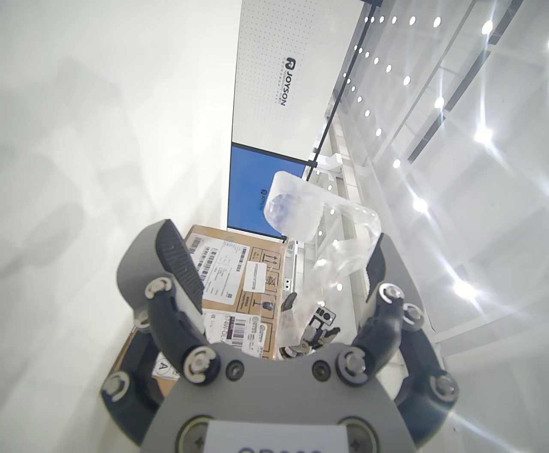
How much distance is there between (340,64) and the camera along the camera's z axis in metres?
1.754

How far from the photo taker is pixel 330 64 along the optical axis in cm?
175.7

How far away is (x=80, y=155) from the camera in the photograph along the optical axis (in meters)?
0.115

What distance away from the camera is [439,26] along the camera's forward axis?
4118mm

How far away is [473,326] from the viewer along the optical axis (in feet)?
11.789

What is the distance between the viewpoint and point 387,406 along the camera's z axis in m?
0.051

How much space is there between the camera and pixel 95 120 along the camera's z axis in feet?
0.389

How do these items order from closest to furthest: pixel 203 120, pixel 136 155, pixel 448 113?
pixel 136 155
pixel 203 120
pixel 448 113

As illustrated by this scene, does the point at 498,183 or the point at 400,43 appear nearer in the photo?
the point at 498,183

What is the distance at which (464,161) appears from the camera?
3.936 m

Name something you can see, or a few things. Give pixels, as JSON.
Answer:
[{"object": "clear plastic bag", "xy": [299, 210]}]

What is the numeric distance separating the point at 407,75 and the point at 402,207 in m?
3.479

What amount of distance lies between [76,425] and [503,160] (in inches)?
207.72

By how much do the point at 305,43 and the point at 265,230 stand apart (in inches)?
94.90

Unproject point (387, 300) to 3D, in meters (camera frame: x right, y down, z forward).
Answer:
(0.040, 0.028, 0.077)

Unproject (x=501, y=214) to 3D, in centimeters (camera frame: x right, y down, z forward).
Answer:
(383.3, -20.8, 329.9)

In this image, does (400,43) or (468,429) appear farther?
(400,43)

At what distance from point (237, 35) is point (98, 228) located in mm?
348
